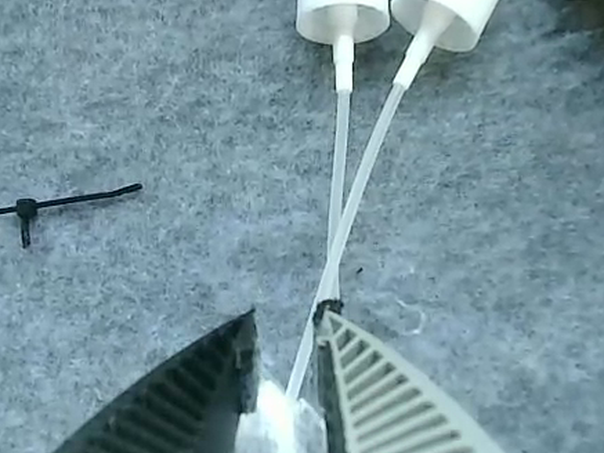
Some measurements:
Q: The point at (176, 403) — depth?
A. 21.4 centimeters
B. 45.1 centimeters
C. 10.1 centimeters
D. 4.8 centimeters
A: C
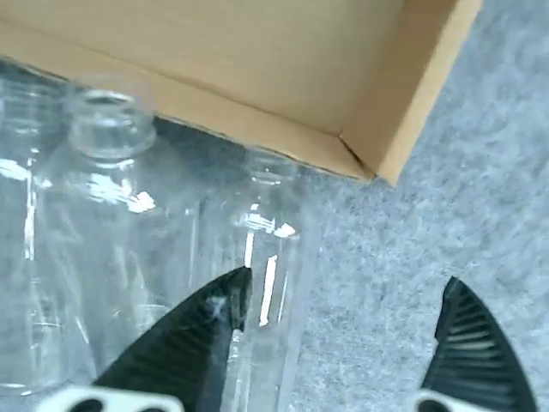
Q: The cardboard box at (412, 95) — depth?
A. 19.1 centimeters
B. 4.5 centimeters
C. 9.3 centimeters
A: C
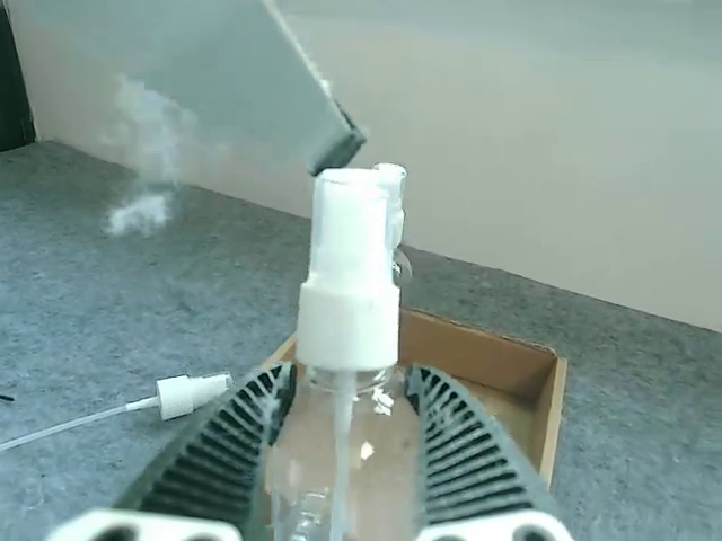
Q: The point at (640, 197) — depth?
A. 25.0 centimeters
B. 63.2 centimeters
C. 100.5 centimeters
D. 39.8 centimeters
A: D
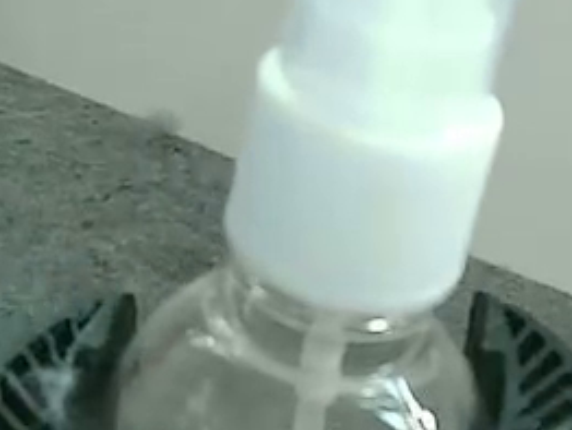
Q: The point at (60, 99) — depth?
A. 33.2 centimeters
B. 9.6 centimeters
C. 17.9 centimeters
D. 5.2 centimeters
A: A
